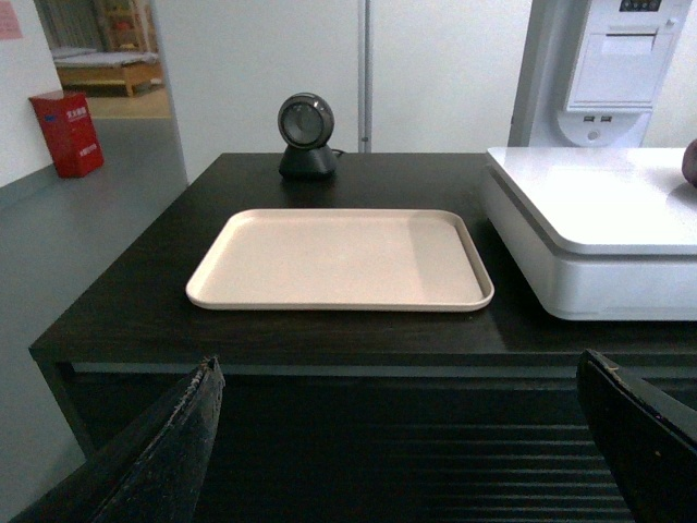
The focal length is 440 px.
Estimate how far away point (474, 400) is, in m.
0.39
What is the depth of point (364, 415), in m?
0.39
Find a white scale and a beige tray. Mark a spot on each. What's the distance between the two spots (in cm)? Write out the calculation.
White scale: pixel (562, 236), depth ≈ 35.2 cm
Beige tray: pixel (279, 258), depth ≈ 50.2 cm
Offset across the image ≈ 25.5 cm
Depth offset = 50.2 - 35.2 = 15.0 cm
Total distance = √(offset across the image² + depth offset²) = √(25.5² + 15.0²) = 29.6 cm
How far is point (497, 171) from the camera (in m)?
0.52
